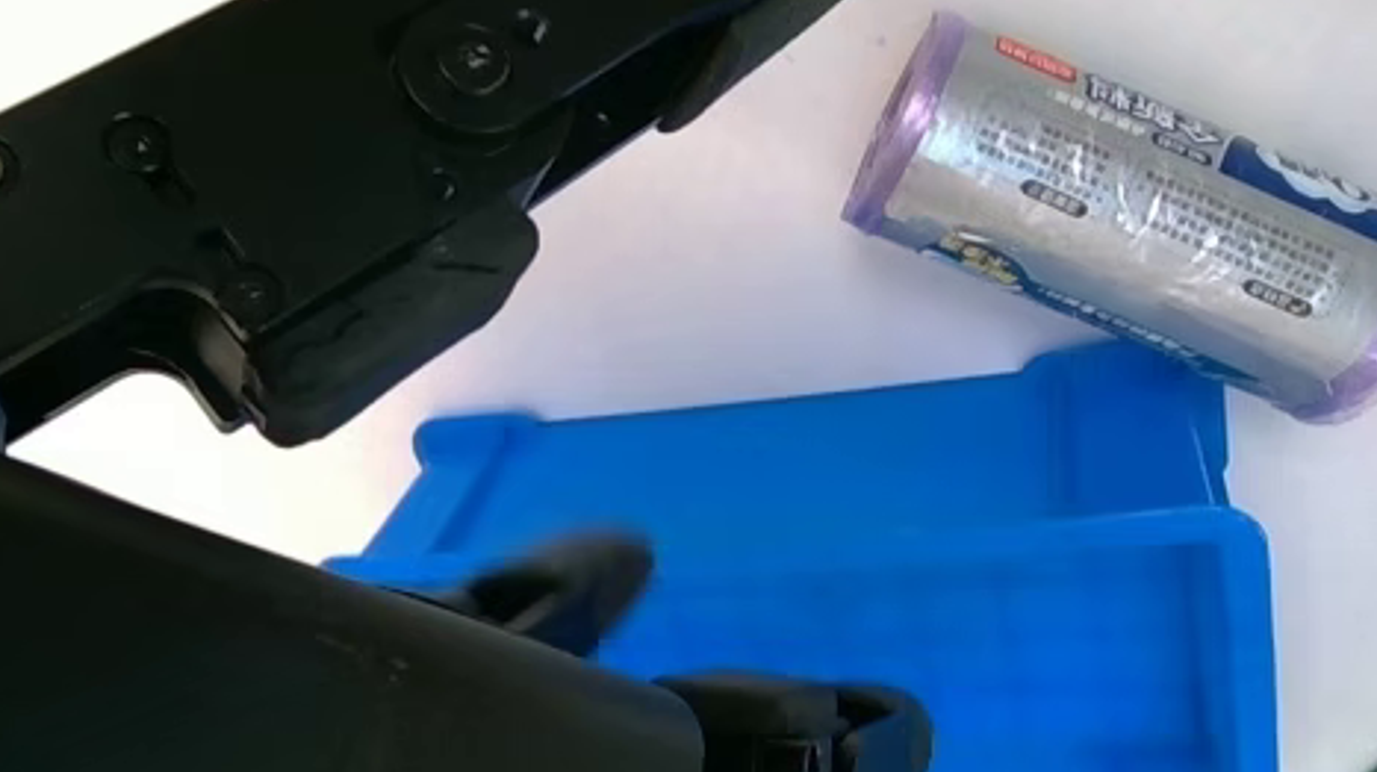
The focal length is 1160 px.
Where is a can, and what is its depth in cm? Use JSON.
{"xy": [1142, 213], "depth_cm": 23.7}
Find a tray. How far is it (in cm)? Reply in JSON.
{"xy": [980, 670], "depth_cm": 37.8}
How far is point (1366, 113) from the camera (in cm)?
25.0
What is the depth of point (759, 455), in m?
0.320
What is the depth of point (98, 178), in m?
0.074
